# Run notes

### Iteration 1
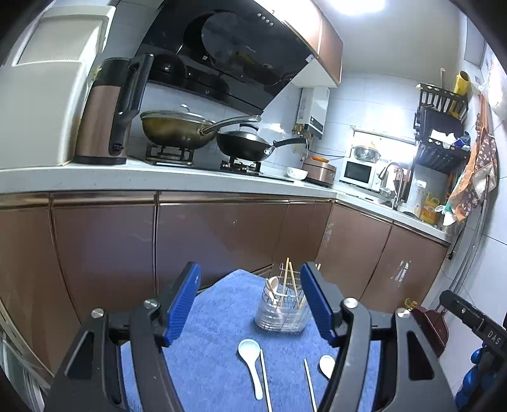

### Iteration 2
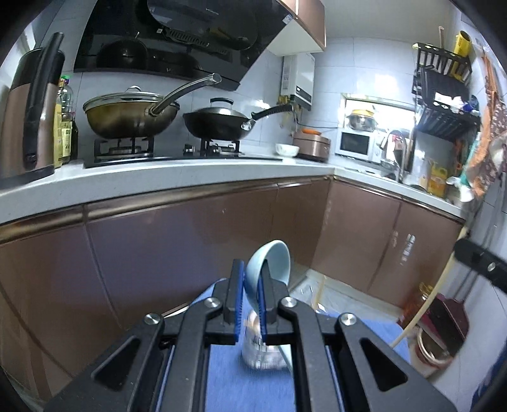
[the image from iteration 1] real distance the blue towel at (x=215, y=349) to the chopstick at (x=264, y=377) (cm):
13
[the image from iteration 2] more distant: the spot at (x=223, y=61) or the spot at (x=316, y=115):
spot at (x=316, y=115)
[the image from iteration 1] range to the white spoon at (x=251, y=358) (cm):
34
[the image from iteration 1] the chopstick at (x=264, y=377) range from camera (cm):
30
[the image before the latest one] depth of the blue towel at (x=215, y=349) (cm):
36
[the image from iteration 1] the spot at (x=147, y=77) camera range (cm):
29
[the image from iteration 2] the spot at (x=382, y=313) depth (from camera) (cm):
97
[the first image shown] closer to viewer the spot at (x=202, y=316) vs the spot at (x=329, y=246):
spot at (x=202, y=316)
